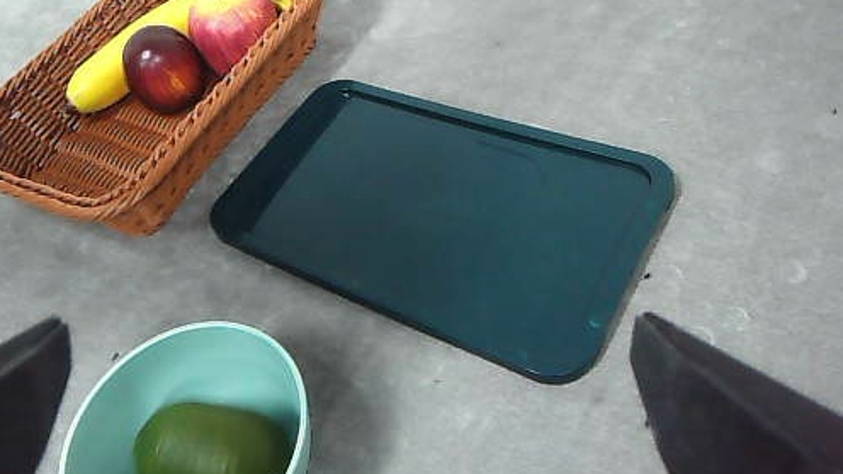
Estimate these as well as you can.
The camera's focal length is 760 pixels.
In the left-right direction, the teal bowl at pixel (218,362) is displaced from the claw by 6.9 cm left.
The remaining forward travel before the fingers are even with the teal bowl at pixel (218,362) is 23.0 cm.
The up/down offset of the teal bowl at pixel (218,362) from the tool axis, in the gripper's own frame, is 17.4 cm down.
